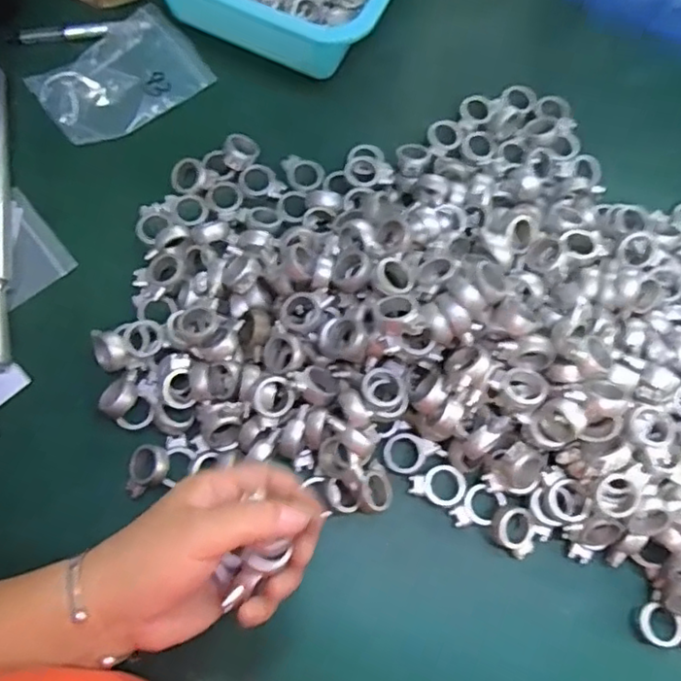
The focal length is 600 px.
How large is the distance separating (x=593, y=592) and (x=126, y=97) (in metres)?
0.47

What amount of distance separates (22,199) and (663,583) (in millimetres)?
500

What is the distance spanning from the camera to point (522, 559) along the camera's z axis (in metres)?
0.38

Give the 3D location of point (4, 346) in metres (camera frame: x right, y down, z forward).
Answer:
(-0.226, 0.005, 0.389)

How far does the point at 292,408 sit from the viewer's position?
37.3 centimetres

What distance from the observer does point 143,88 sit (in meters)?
0.45

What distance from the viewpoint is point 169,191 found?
1.462ft

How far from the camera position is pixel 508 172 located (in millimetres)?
448

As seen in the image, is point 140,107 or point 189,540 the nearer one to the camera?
point 189,540

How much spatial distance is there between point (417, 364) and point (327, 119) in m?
0.23

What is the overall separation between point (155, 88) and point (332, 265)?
206 millimetres

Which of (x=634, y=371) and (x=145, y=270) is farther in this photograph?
(x=145, y=270)

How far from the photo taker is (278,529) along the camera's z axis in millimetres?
285

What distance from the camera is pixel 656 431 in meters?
0.36

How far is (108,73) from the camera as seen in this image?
18.07 inches

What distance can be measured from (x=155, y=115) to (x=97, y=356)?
194 millimetres

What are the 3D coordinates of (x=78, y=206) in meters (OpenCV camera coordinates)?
(-0.197, -0.098, 0.443)

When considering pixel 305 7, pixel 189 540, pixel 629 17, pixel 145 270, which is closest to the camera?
pixel 189 540

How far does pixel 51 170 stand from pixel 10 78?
8.2 cm

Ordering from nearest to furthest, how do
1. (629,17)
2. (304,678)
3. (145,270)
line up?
1. (304,678)
2. (145,270)
3. (629,17)

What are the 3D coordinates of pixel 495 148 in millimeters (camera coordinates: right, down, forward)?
(116, -145, 478)

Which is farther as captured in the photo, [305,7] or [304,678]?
[305,7]

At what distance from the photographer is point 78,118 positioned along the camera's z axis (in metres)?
0.46
